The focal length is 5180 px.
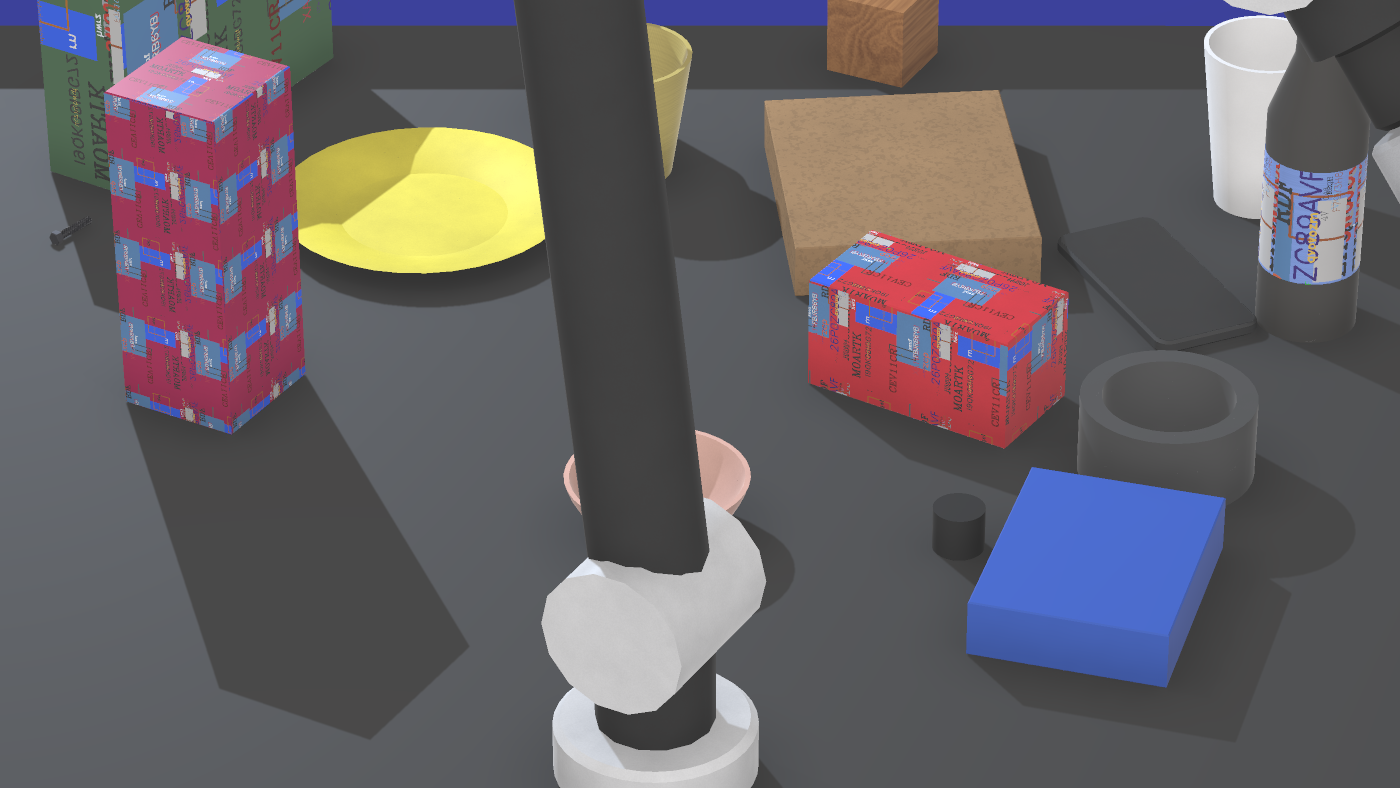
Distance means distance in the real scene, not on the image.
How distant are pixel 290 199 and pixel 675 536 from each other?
1.548 feet

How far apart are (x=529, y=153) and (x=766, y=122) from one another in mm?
150

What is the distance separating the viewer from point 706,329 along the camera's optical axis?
3.079 metres

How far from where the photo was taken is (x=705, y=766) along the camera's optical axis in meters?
2.645

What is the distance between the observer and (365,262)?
312.0 cm

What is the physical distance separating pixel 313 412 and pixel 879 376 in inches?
12.93

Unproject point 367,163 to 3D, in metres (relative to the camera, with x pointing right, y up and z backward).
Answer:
(-0.208, 0.144, -3.232)

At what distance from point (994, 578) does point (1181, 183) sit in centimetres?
51.4

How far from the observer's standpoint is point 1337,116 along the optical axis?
2990 millimetres

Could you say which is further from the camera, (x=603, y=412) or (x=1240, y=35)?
(x=1240, y=35)

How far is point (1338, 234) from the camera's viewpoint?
302.8cm

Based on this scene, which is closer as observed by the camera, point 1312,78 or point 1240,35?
point 1312,78

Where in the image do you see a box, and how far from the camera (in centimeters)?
(206, 233), 291.5 centimeters

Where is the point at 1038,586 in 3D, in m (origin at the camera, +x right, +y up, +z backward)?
(0.182, -0.103, -2.784)

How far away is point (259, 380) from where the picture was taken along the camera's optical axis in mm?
2991

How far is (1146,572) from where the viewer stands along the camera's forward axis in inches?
110.04

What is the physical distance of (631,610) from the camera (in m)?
2.593

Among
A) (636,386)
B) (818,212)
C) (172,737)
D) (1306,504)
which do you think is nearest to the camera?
(636,386)
